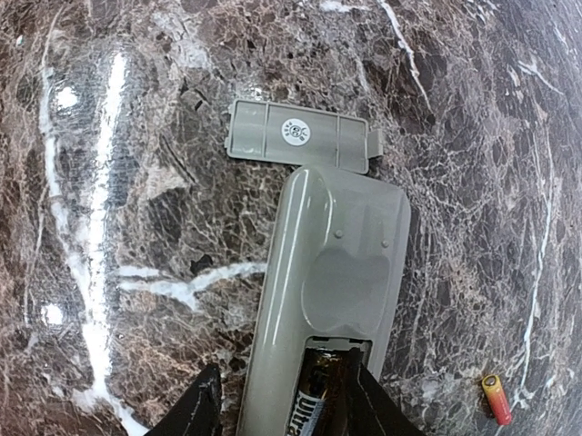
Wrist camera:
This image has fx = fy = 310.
* **pixel (420, 110) distance from viewpoint:** 13 cm.
* **closest between pixel (362, 349) and pixel (503, 386):** Pixel (362, 349).
* **real distance pixel (420, 110) to pixel (212, 405):** 15 cm.
